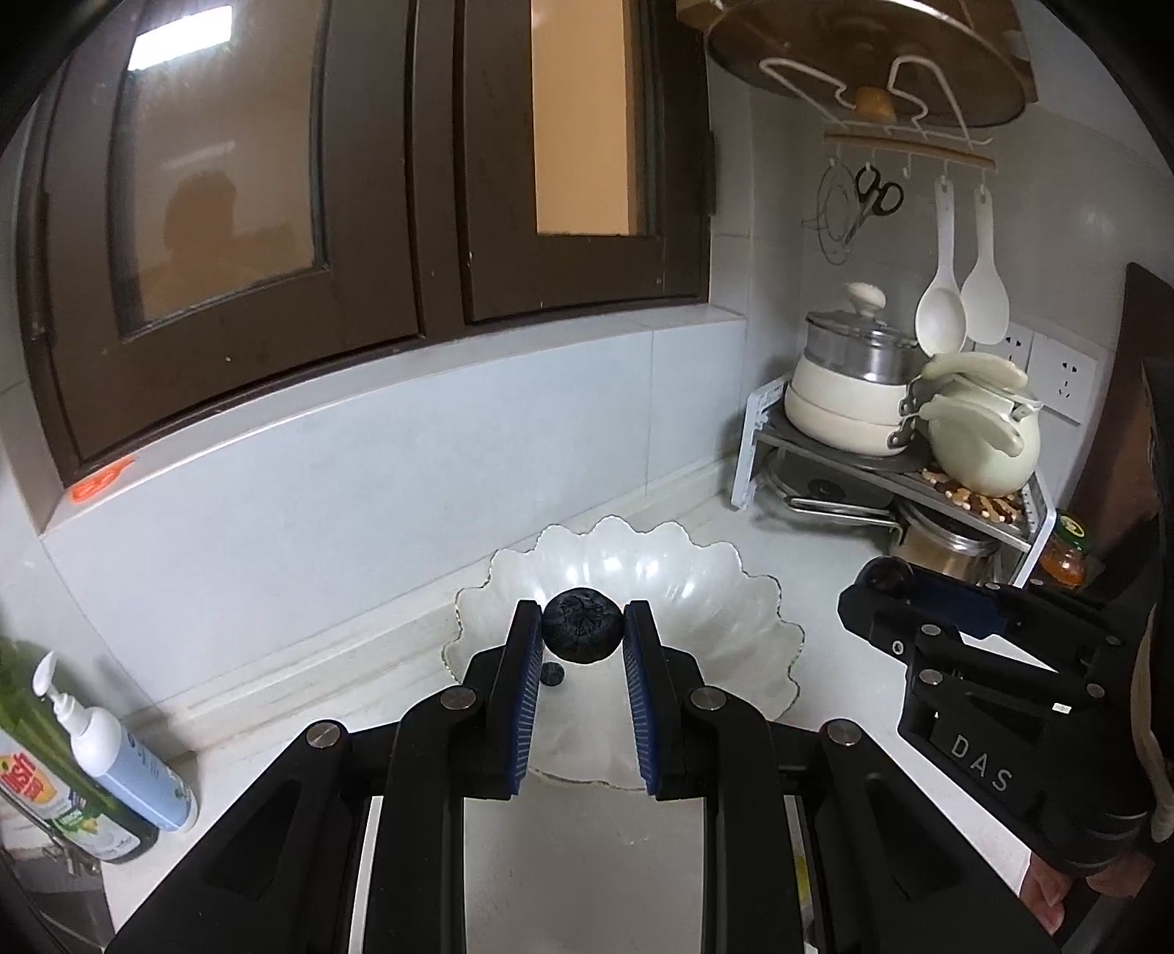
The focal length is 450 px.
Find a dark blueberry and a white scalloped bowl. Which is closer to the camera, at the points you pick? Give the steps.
Dark blueberry: at (580, 621), depth: about 11.4 cm
White scalloped bowl: at (719, 614), depth: about 39.9 cm
Depths: 11.4 < 39.9
Closer: dark blueberry
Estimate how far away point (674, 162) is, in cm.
43.5
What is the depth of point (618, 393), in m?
0.446
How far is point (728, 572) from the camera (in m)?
0.410
